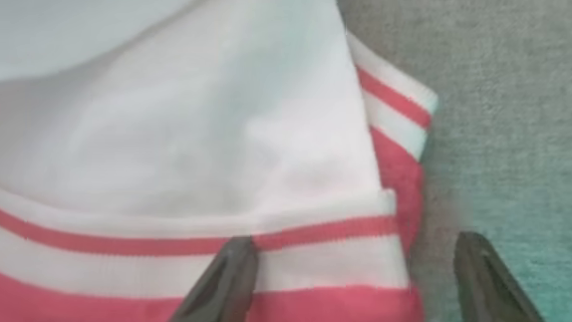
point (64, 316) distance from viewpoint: 112 millimeters
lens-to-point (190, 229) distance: 113 millimeters
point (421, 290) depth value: 100 millimeters
